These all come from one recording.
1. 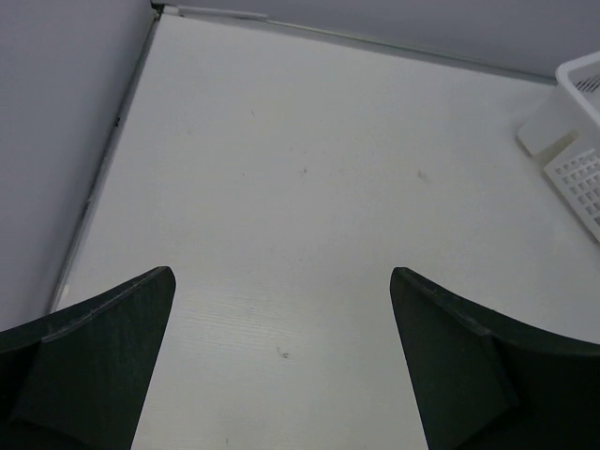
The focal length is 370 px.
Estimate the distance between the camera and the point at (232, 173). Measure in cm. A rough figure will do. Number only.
55
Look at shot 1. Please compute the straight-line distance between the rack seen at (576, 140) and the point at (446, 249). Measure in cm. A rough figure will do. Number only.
25
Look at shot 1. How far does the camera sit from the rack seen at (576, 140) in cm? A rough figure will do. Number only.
53
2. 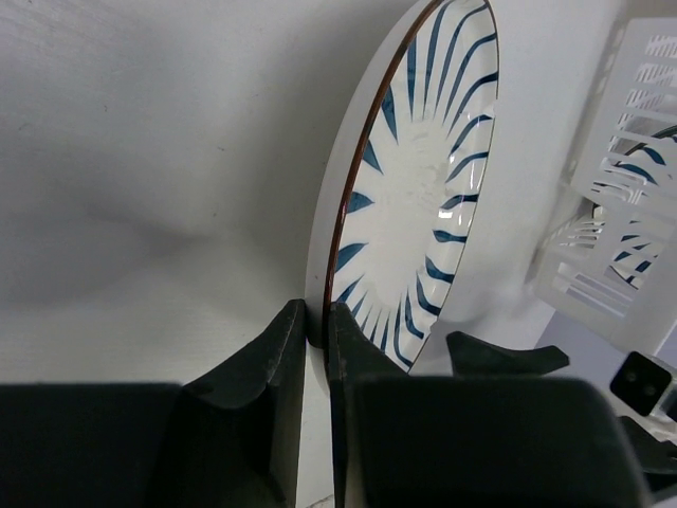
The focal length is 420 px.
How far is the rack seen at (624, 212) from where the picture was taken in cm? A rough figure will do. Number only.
38
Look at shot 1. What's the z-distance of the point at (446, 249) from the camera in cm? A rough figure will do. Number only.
54
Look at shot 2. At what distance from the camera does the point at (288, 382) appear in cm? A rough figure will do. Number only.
9
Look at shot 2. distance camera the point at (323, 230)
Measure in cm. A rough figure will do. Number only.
13
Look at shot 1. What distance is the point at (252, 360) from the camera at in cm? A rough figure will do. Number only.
46
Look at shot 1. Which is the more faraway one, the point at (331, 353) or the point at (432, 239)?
point at (432, 239)
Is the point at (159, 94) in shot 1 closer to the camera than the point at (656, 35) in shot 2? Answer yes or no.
No.
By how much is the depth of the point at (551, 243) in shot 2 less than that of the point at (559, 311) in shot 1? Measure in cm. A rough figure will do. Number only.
8
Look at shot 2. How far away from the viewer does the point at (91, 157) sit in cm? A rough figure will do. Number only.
12
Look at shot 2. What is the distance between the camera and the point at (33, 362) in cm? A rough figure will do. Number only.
14
